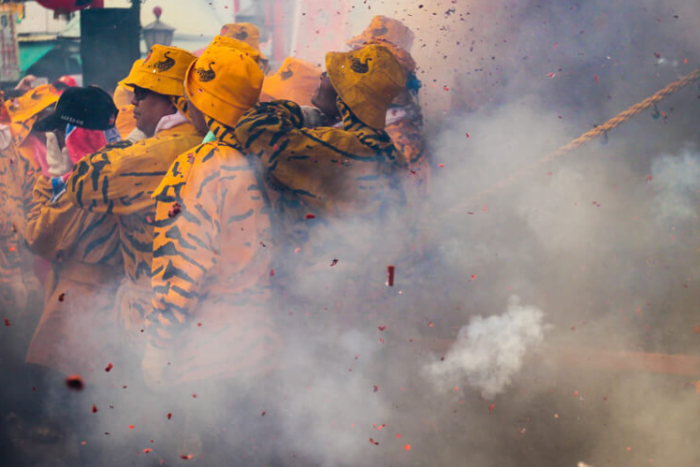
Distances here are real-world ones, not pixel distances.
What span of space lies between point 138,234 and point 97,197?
0.20m

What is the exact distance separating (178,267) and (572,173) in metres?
3.04

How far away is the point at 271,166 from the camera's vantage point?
250 centimetres

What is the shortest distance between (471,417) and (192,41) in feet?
62.4

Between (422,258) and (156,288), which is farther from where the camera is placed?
(422,258)

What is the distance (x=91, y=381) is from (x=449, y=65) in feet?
9.71

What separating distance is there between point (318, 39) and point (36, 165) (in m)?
3.02

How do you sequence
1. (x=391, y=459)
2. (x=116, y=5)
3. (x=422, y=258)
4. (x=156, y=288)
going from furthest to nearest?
1. (x=116, y=5)
2. (x=422, y=258)
3. (x=391, y=459)
4. (x=156, y=288)

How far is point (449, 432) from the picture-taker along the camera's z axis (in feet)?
12.7

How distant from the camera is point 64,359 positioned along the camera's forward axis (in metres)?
3.07

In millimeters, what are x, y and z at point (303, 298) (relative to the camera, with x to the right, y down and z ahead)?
(-187, 263, 2929)

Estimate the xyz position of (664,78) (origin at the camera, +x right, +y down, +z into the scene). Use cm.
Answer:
(201, -99, 456)

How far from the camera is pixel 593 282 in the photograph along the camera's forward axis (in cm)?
461

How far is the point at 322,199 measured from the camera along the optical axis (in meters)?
2.66

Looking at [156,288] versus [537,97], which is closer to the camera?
[156,288]

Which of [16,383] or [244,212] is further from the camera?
[16,383]

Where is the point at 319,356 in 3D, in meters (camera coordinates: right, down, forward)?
(-0.13, 0.52, 3.03)

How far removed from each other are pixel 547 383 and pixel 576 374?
175 mm

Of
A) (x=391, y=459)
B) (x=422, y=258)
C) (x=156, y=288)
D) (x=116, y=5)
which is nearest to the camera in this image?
(x=156, y=288)

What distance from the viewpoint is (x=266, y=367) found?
2679 millimetres

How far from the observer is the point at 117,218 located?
2802 mm

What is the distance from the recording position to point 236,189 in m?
2.42

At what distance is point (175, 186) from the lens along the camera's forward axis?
2.39 meters
